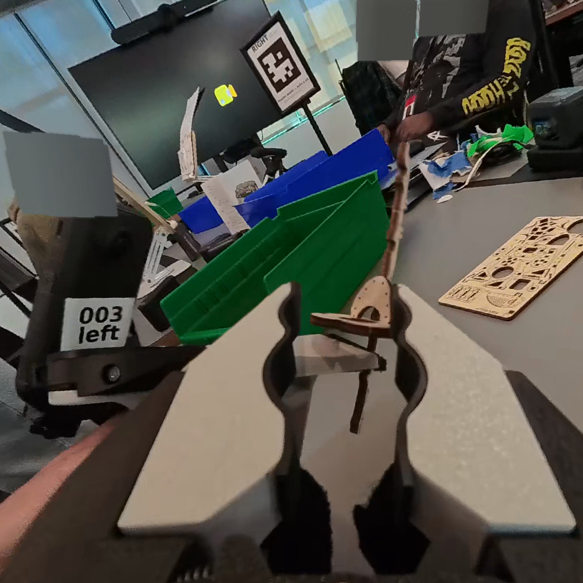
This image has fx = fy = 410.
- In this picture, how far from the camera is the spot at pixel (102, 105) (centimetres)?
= 354.5
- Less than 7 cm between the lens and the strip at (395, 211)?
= Nope.
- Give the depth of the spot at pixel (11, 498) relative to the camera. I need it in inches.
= 7.8
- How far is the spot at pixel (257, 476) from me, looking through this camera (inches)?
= 2.7
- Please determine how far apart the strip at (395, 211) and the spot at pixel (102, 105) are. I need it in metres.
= 3.921
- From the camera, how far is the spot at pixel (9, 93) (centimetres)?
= 453.7
